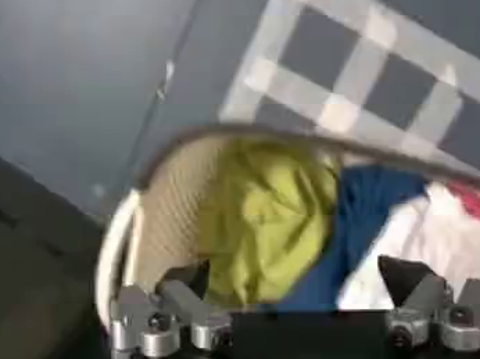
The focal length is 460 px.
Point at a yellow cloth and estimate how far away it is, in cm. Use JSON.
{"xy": [269, 203], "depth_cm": 49.3}
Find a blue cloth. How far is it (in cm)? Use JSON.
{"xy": [378, 186], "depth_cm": 54.9}
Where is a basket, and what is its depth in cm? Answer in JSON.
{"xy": [153, 230], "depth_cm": 44.4}
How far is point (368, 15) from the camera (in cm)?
55.6
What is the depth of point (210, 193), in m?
0.543
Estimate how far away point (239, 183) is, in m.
0.515
